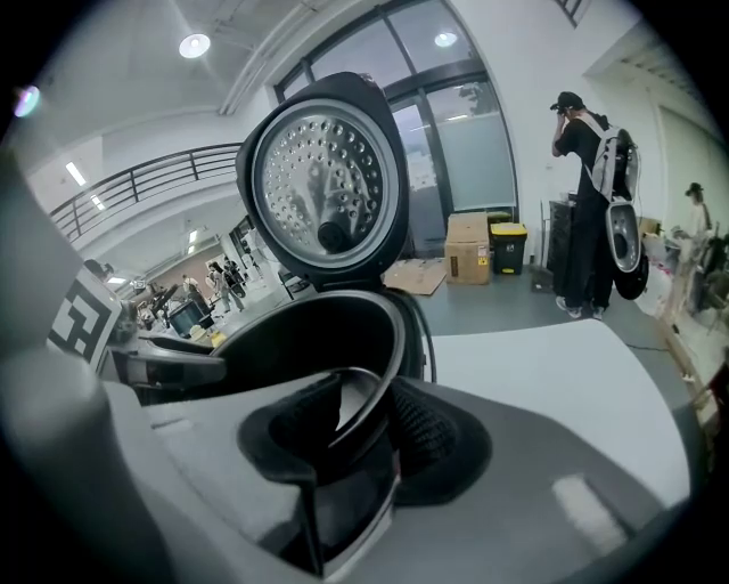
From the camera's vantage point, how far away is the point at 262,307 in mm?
3287

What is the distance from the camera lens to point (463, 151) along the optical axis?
65.67 inches

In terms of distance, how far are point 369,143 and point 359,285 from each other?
0.185m

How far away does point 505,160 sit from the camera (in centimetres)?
145.9

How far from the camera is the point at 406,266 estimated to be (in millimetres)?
2635

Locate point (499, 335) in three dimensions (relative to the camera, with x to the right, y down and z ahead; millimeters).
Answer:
(285, 91, 311)

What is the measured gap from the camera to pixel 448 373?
0.284 meters

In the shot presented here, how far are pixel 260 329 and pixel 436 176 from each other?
2689 mm

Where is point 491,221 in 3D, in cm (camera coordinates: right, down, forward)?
(173.3, -99.9, 198.8)

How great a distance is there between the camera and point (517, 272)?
5.279 feet

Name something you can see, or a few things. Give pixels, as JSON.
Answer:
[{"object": "person", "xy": [587, 207]}]

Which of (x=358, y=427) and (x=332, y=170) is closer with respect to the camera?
(x=358, y=427)

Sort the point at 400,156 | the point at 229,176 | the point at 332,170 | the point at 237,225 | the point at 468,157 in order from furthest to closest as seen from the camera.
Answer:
the point at 237,225 → the point at 229,176 → the point at 468,157 → the point at 332,170 → the point at 400,156

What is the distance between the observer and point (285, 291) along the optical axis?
360.1 cm

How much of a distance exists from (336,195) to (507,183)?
2.638 metres

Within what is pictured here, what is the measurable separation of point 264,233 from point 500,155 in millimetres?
2713

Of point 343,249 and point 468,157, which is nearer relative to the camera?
point 343,249

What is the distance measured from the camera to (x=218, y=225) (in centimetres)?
427.2
